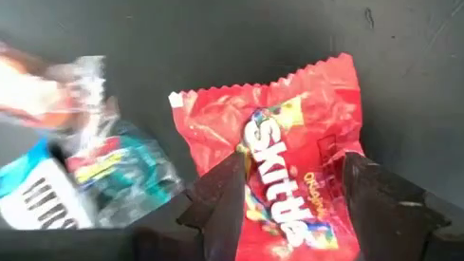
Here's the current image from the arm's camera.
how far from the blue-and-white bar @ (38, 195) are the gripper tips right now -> around 9.6 cm
